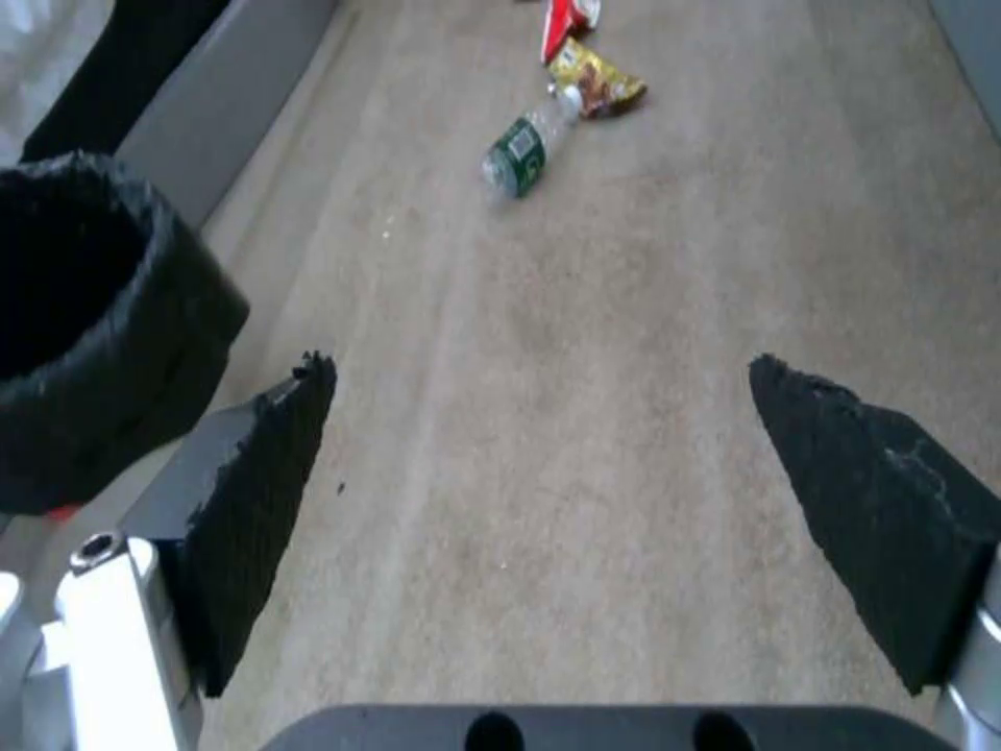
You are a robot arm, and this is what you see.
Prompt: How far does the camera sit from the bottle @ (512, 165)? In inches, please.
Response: 26.4 in

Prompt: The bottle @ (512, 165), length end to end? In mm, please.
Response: 171 mm

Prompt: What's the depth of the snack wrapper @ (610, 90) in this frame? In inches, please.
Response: 28.7 in

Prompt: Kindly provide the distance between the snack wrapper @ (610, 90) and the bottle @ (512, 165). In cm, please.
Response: 18.4 cm

